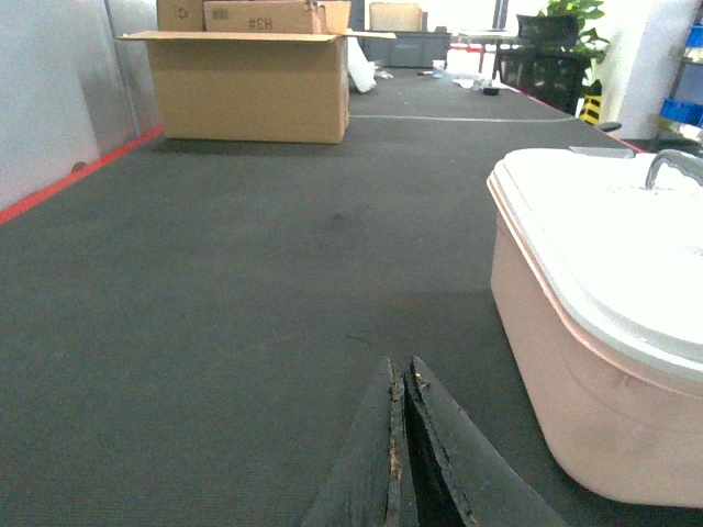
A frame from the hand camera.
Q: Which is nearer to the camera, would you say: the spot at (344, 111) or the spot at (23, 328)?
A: The spot at (23, 328).
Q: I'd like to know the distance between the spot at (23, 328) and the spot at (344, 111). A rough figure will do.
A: ~917mm.
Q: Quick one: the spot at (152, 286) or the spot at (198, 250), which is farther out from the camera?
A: The spot at (198, 250).
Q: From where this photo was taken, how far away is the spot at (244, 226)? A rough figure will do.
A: ~690mm.
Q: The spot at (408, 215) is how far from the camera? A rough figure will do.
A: ~733mm.
